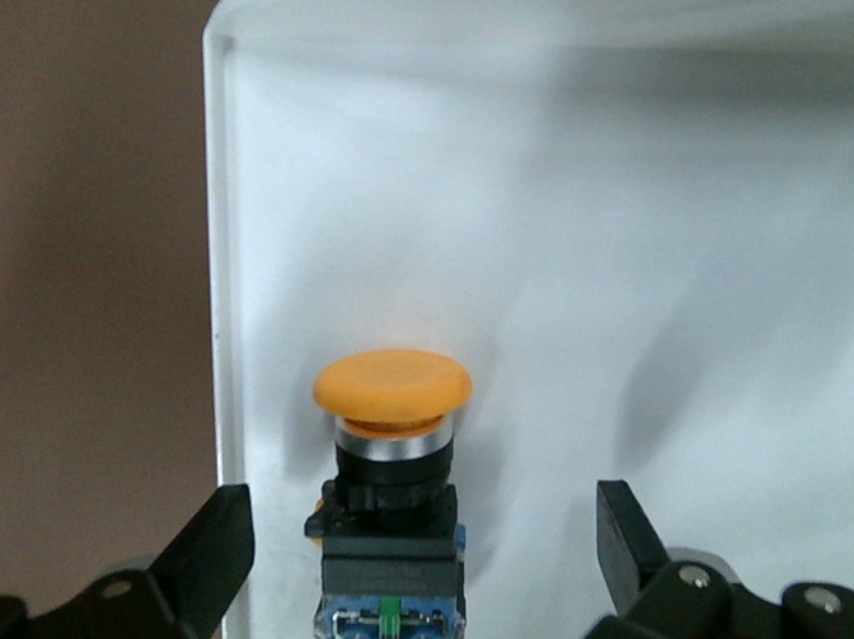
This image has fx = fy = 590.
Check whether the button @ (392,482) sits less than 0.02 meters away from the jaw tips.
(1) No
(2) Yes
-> (2) Yes
